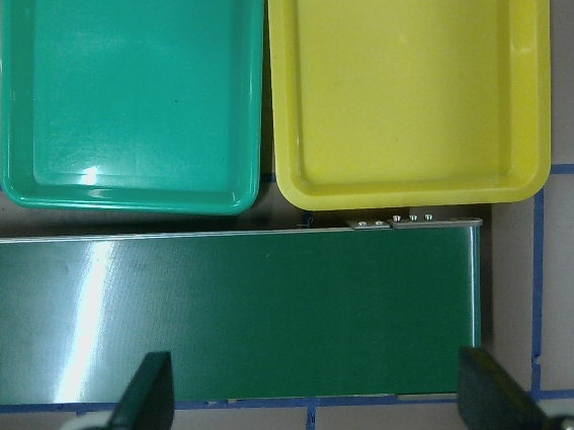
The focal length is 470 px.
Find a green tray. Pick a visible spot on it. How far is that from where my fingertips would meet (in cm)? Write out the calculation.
Where the fingertips would meet: pixel (313, 363), depth: about 16.0 cm
Green tray: pixel (132, 46), depth: about 46.9 cm
Forward = object depth - fingertip depth = 46.9 - 16.0 = 30.9 cm
Right of the fingertips: about -16.1 cm
Down from the fingertips: about -20.2 cm
Total distance = sqrt(forward^2 + right^2 + down^2) = sqrt(30.9^2 + (-16.1)^2 + (-20.2)^2) = 40.3 cm
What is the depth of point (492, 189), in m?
0.453
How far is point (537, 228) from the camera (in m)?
0.481
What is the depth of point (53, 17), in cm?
46.7
